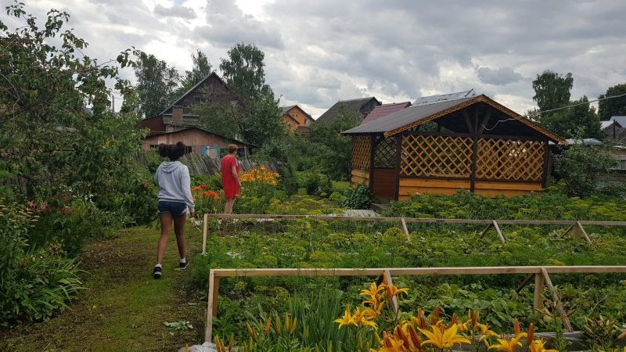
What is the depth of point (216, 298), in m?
3.877
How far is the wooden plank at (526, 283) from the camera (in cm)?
463.7
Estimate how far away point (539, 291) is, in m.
4.324
